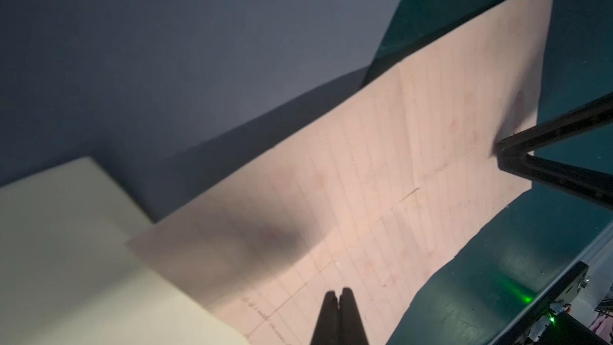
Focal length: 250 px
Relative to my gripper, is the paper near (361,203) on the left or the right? right
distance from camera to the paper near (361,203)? 0.119 m
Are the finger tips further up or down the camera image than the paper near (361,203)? down
